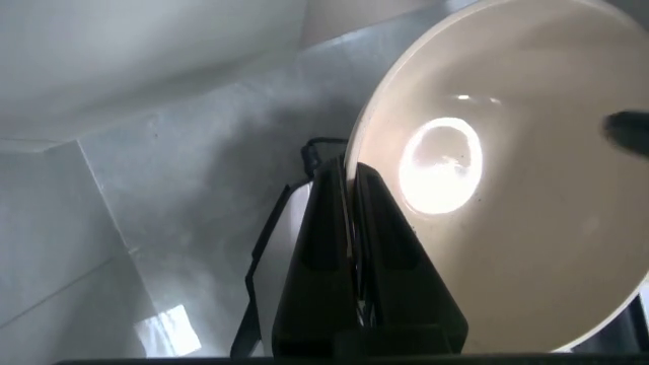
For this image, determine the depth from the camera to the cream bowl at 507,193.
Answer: 17.8 cm
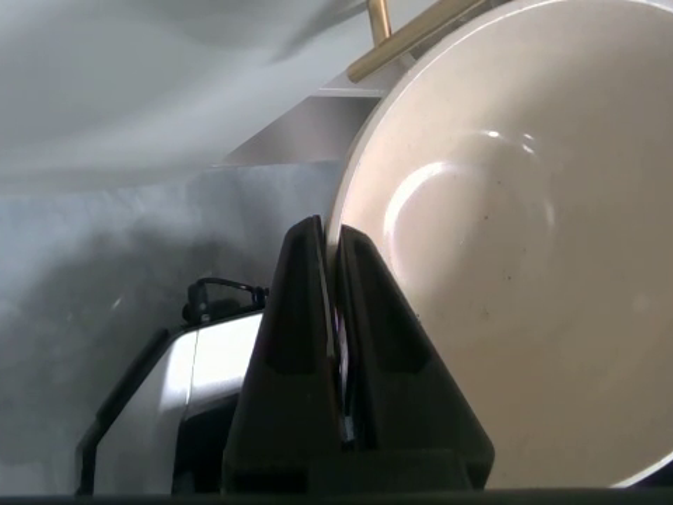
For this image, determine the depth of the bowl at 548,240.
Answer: 19.5 cm
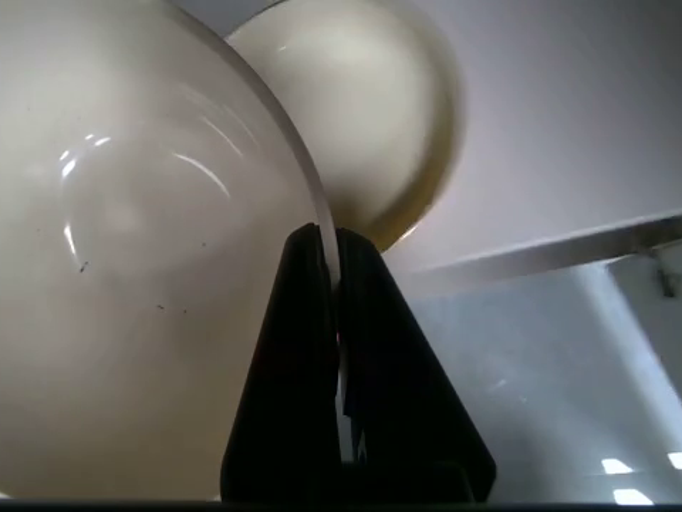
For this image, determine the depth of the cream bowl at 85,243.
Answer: 17.6 cm
